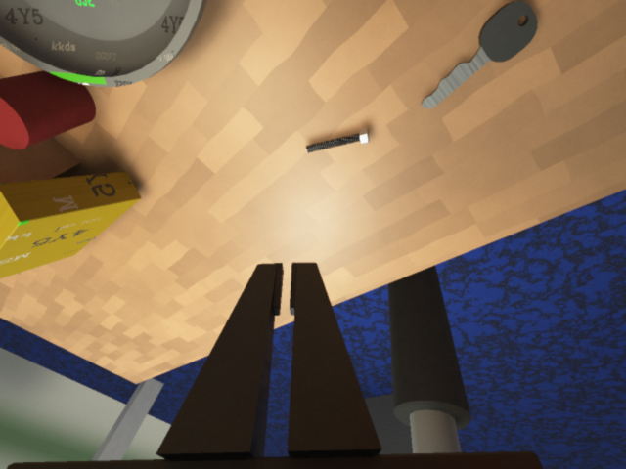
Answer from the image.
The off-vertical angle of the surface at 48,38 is 55 degrees.
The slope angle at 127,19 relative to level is 0 degrees.
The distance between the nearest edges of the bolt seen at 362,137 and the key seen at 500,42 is 2.9 cm.
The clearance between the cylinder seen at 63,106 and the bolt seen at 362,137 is 14.0 cm.
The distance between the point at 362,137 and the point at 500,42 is 7.1 cm.
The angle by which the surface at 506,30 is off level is 0 degrees.
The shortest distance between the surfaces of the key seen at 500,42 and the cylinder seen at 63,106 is 20.1 cm.
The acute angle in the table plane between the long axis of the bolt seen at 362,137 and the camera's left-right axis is 17 degrees.
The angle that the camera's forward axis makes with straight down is 40 degrees.
